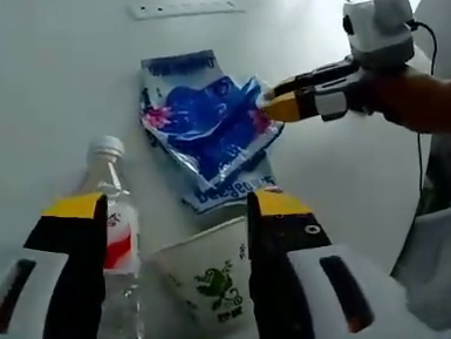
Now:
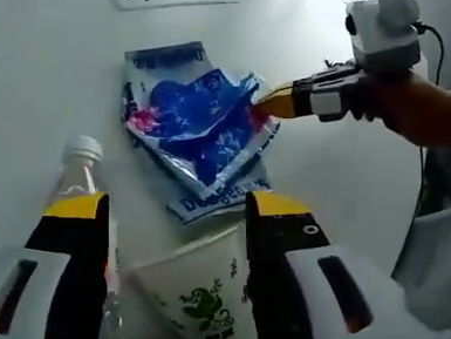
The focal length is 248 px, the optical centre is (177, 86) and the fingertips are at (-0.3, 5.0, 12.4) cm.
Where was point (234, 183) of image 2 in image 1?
[239, 179]
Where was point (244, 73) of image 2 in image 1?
[248, 77]
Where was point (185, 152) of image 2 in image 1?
[191, 149]
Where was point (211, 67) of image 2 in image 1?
[221, 74]
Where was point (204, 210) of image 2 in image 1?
[215, 202]
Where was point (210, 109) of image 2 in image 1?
[217, 111]
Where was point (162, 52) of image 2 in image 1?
[176, 60]
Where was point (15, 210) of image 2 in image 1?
[39, 204]
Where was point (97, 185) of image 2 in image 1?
[121, 180]
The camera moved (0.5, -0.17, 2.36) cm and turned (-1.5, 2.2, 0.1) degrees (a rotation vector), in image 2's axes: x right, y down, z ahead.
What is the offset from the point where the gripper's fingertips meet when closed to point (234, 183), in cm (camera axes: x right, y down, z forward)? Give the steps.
In image 1: (239, 179)
Lens distortion: small
Corrected for the turn = (239, 179) rotated by (1.5, -2.2, -0.1) degrees = (229, 171)
Parallax in y = 171 - 183 = -12 px
Pixels from centre = 171 - 86 = 85 px
Depth = (focal length * move down - pixels from centre * move ahead) / parallax = (248 * (-0.17) - 85 * 2.36) / (-12) = (-42.16 - 200.6) / (-12) = -242.76 / (-12) = 20.2 cm
Right of the camera ≈ 5.1 cm
Down from the camera ≈ 8.6 cm
Offset = (right, down, depth) - fingertips = (5.1, 8.6, 20.2) - (-0.3, 5.0, 12.4) = (5.4, 3.6, 7.8) cm
Is that point where the fingertips would close? no
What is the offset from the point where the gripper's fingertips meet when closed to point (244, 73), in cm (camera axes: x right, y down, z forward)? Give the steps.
In image 1: (248, 77)
Lens distortion: small
Corrected for the turn = (248, 77) rotated by (1.5, -2.2, -0.1) degrees = (238, 71)
Parallax in x = 238 - 244 = -6 px, too small to triangulate
Depth by eye ≈ 35.0 cm
Right of the camera ≈ 9.7 cm
Down from the camera ≈ -1.9 cm
Offset = (right, down, depth) - fingertips = (9.7, -1.9, 35.0) - (-0.3, 5.0, 12.4) = (10.0, -6.9, 22.6) cm
Is that point where the fingertips would close? no
